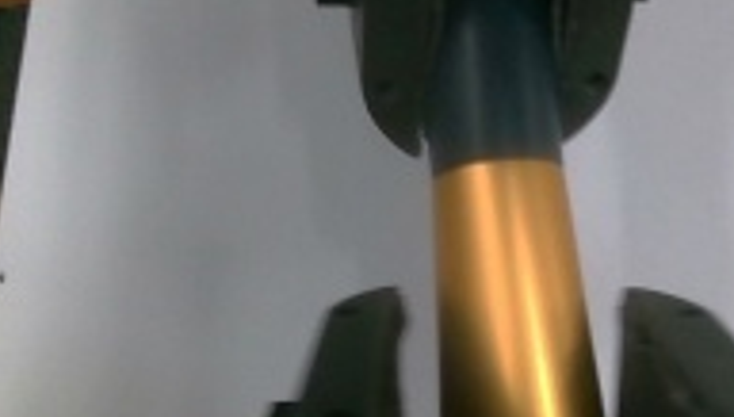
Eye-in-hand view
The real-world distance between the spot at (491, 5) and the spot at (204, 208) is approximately 3.7 in.
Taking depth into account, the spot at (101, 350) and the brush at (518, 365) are 4.3 in apart.
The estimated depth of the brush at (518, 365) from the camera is 3.2 in.
